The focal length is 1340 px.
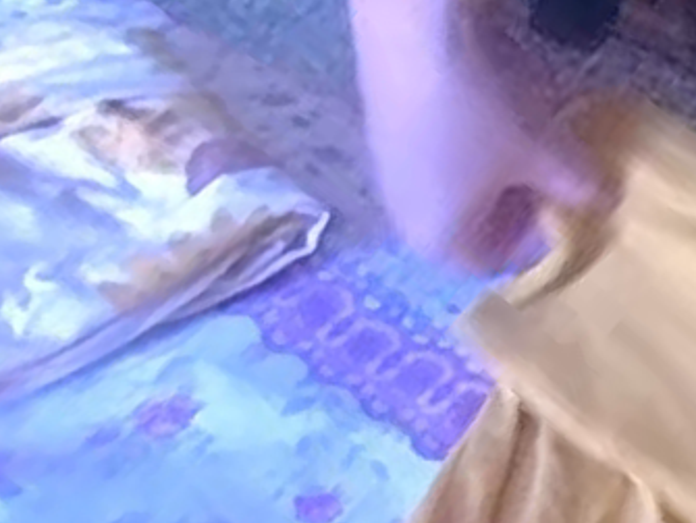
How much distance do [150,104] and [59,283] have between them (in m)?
0.119

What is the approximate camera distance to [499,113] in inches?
19.99

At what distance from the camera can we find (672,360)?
527mm

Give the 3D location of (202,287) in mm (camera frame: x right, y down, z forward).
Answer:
(-64, 12, 593)

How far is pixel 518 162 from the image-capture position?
1.716ft

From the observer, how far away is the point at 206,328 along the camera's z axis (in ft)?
1.950

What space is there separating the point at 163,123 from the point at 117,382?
0.448 ft

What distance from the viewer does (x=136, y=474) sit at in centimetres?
55.0

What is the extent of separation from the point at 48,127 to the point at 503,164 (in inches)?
9.56

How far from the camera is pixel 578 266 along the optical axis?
1.813 feet

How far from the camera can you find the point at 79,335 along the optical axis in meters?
0.573

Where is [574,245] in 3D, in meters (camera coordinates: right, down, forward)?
(0.093, -0.006, 0.553)

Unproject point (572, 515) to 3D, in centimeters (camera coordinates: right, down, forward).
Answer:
(8.7, 9.8, 51.3)

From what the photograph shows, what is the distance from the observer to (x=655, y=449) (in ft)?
1.688

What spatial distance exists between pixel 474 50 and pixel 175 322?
18.9 cm

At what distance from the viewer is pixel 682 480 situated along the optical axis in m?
0.508

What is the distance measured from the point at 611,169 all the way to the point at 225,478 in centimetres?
20.2
